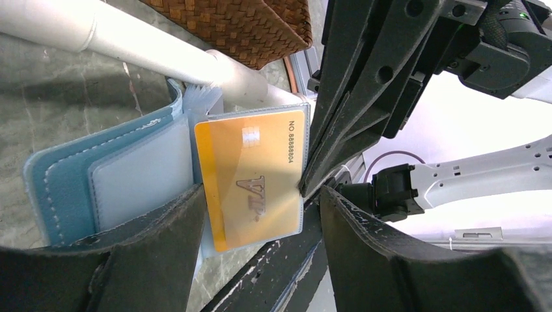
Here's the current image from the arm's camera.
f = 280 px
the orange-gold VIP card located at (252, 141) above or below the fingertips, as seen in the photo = above
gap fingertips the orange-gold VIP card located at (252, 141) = 3 cm
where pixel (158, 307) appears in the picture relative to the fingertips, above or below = below
